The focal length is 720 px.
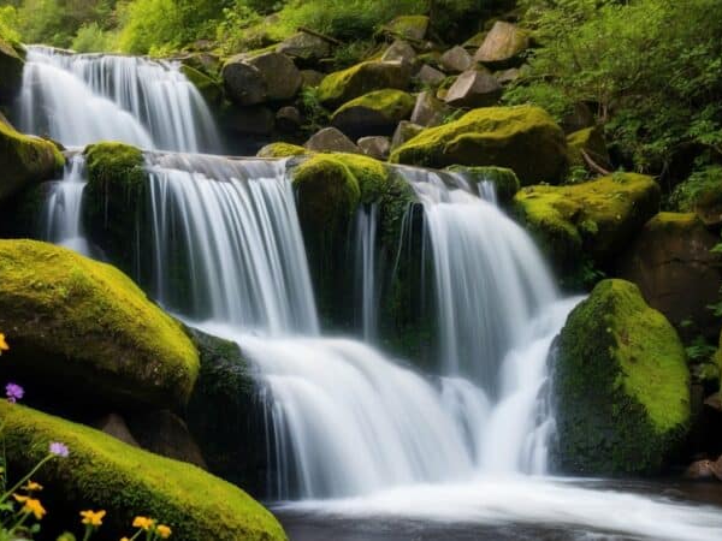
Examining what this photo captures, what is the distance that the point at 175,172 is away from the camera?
8.27 m

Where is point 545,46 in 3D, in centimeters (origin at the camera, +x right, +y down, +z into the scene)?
(341, -416, 1353)

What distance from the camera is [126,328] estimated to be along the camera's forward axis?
14.5 feet

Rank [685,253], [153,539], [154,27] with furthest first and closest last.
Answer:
[154,27] → [685,253] → [153,539]

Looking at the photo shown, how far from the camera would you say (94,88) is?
558 inches

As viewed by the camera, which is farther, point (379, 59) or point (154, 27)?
point (154, 27)

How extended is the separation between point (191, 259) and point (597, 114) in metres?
8.83

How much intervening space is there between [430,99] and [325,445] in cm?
1012

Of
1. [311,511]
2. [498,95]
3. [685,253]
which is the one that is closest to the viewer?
[311,511]

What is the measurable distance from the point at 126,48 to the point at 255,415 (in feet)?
70.4

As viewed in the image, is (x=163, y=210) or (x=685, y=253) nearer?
(x=163, y=210)

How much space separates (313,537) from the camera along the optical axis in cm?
462

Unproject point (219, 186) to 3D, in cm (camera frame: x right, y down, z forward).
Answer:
(-171, -101, 859)

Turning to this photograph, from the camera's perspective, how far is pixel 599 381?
24.2ft

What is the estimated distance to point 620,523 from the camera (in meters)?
5.16

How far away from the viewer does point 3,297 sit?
4092mm

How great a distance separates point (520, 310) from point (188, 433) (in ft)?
17.6

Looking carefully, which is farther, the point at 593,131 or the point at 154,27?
the point at 154,27

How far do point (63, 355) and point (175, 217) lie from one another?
4006 millimetres

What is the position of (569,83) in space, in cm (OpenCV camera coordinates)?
(369, -331, 1295)

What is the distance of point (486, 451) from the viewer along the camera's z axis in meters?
7.20

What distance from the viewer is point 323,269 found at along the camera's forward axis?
883cm

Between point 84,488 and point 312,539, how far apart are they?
5.65 feet
